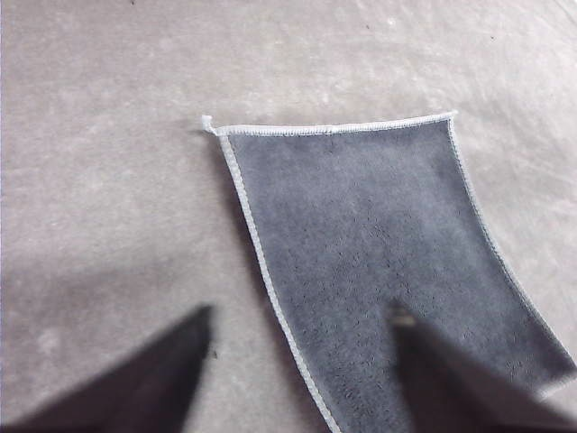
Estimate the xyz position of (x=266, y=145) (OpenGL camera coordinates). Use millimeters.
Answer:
(-25, 51, -299)

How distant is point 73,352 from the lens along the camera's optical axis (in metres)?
0.195

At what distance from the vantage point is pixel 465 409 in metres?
0.075

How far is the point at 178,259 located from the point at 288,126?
136mm

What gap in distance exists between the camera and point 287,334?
0.245m

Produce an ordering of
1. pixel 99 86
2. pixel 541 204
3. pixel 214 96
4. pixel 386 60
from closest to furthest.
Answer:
pixel 99 86 < pixel 214 96 < pixel 386 60 < pixel 541 204

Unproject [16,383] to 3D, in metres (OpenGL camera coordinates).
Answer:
(-0.125, -0.074, -0.181)

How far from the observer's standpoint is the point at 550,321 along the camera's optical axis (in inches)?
14.77

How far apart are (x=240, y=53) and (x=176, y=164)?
0.118m

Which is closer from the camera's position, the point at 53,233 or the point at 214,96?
the point at 53,233

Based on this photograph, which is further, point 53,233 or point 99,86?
point 99,86

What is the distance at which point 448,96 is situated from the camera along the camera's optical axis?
44.1cm

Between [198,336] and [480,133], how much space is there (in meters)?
0.421

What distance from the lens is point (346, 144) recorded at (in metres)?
0.339

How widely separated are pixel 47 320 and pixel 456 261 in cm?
29.3

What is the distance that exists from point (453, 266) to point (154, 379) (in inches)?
11.85

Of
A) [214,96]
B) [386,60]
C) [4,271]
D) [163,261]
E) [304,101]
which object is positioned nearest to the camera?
[4,271]

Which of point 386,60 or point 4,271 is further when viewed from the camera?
point 386,60

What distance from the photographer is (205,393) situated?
215 mm

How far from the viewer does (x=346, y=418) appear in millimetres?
232

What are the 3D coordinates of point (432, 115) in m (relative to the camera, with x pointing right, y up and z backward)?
(0.133, 0.102, -0.415)

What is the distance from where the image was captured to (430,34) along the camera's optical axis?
1.556 feet

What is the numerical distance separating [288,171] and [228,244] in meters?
0.077
